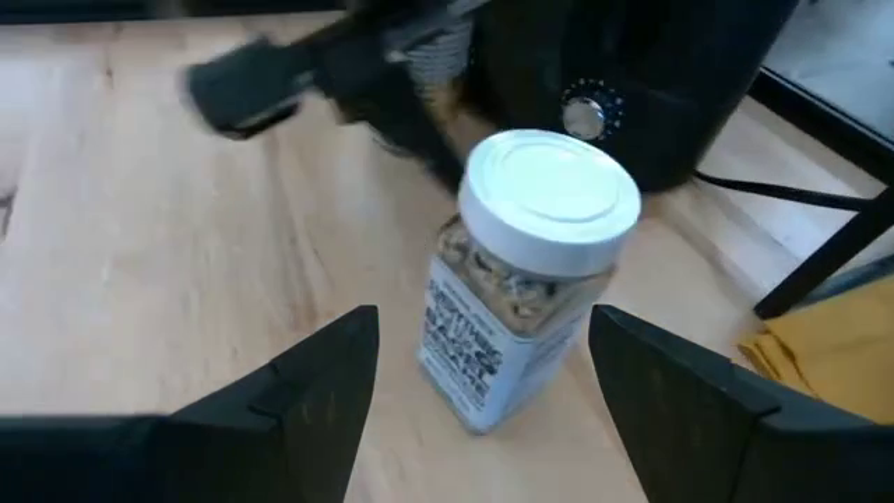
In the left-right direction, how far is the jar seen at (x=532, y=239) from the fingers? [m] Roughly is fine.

0.01 metres to the right.

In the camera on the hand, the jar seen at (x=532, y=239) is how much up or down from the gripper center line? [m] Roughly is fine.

0.02 metres up.

